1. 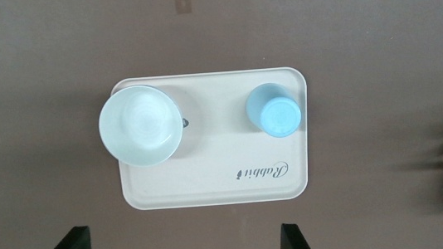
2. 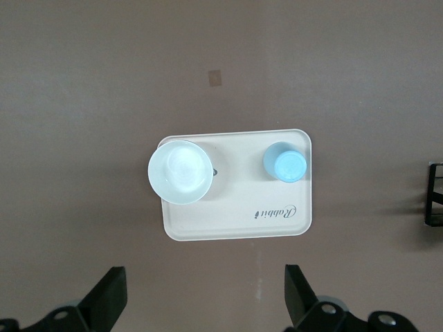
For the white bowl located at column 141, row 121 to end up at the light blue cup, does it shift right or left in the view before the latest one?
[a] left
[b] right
[b]
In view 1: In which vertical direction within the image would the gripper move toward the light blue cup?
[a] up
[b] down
[a]
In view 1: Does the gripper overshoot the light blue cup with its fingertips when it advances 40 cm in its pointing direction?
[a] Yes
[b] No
[a]
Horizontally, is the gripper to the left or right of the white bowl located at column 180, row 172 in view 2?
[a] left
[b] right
[b]
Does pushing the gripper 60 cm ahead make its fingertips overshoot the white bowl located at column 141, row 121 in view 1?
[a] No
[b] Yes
[b]
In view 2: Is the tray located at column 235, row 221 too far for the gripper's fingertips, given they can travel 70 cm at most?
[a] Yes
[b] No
[b]
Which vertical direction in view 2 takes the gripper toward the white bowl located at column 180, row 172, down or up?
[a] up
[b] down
[a]
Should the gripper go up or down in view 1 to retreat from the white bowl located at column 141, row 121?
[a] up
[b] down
[b]
